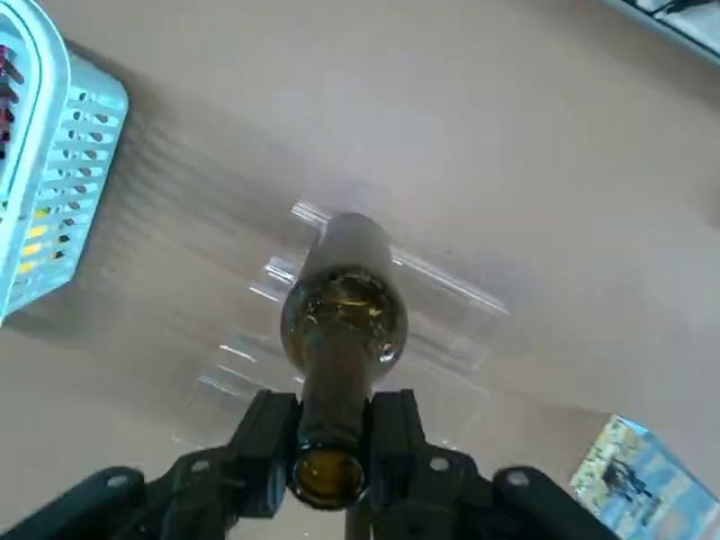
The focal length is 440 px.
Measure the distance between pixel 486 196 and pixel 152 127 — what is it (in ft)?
1.300

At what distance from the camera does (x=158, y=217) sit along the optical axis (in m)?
0.518

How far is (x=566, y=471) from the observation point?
2.006ft

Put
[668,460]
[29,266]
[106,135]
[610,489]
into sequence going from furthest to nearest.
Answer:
[610,489] > [668,460] > [106,135] > [29,266]

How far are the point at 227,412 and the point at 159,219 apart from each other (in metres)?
0.264

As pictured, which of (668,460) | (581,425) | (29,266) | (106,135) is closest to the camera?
(29,266)

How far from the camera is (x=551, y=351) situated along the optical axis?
56.8 cm

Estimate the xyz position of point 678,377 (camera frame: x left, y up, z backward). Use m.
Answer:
(-0.425, -0.138, -0.580)

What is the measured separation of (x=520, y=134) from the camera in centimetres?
50.4

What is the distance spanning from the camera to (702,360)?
0.575 meters

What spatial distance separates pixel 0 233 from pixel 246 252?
0.238 m

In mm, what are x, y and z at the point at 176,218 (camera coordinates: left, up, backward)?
(224, 67, -518)

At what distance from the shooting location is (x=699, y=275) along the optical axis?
0.548m

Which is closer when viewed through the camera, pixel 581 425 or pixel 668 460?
pixel 668 460

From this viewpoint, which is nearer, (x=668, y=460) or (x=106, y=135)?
(x=106, y=135)

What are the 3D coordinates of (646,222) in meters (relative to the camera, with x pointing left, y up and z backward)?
(-0.348, 0.065, -0.531)

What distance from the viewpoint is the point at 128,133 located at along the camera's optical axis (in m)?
0.495

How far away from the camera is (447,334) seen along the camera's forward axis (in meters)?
0.559

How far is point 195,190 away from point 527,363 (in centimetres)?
47.1

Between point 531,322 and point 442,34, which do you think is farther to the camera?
point 531,322

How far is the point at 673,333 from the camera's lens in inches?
22.27

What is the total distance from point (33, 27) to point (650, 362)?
0.735m

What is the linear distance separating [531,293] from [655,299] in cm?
16.3
